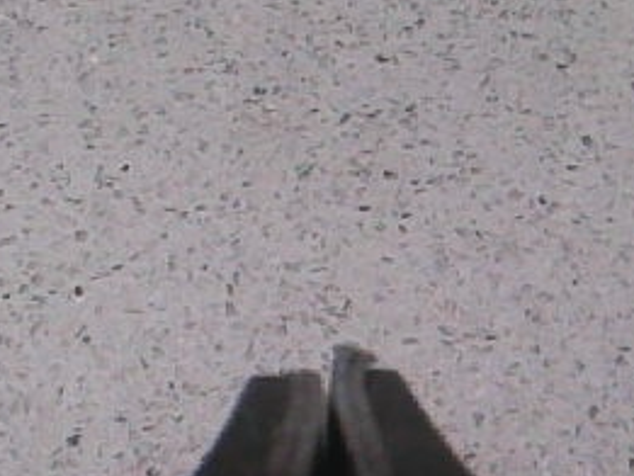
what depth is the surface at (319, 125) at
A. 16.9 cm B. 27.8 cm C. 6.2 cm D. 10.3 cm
B
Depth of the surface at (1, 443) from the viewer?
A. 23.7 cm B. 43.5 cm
A
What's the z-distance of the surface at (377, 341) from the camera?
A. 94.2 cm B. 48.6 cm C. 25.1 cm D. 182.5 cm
C
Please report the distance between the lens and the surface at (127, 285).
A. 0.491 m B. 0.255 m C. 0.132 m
B
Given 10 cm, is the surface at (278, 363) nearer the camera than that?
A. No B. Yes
A
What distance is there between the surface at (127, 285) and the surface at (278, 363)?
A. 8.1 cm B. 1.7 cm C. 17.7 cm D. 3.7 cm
D
